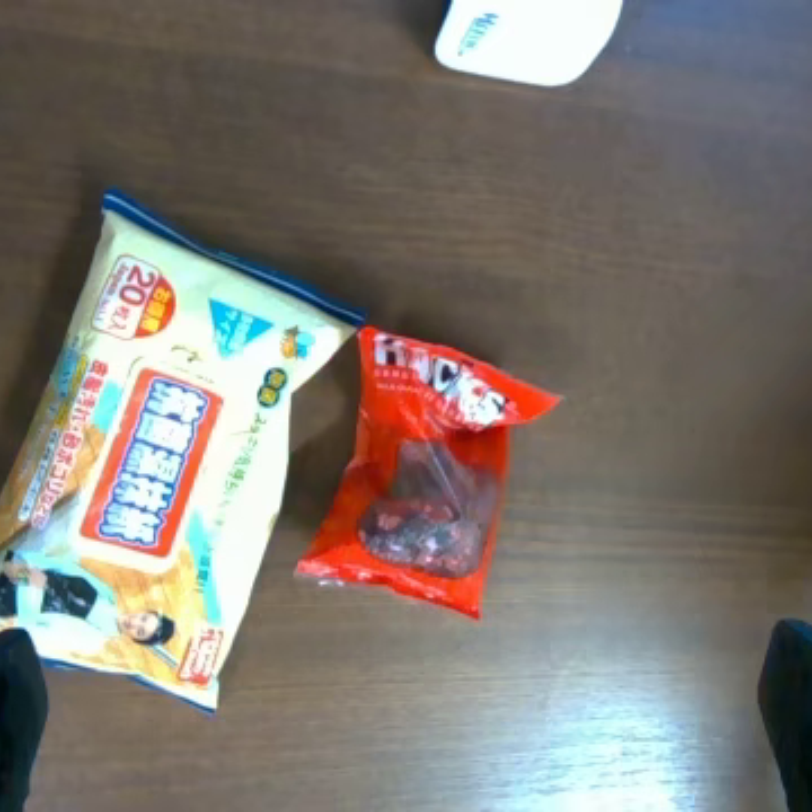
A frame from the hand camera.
end effector approach distance the red crinkly plastic snack packet at (409, 531): 227 mm
